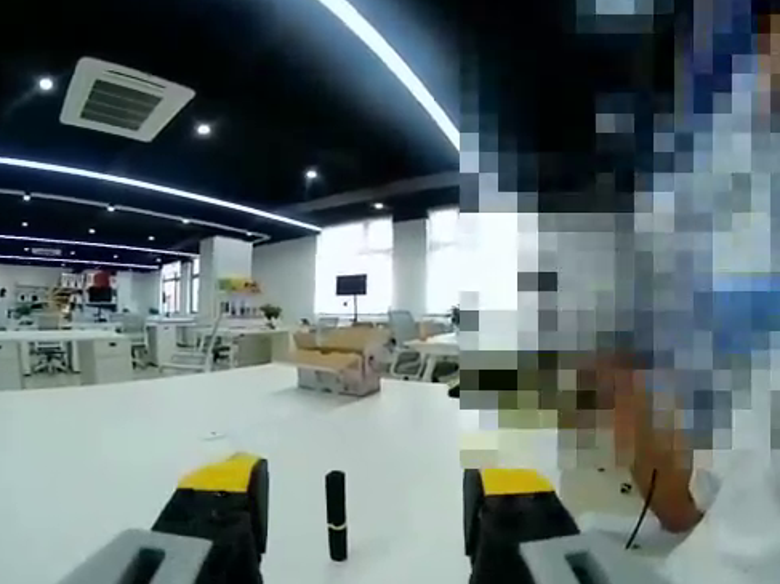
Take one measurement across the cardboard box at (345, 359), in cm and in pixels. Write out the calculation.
Real size: about 26.1 cm
Opposite edges: (296, 353), (378, 364)
Apparent size = sqrt((378 - 296)^2 + (364 - 353)^2) = 83 px
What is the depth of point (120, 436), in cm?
52.2
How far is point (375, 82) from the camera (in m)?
2.702
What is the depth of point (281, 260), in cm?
768.4
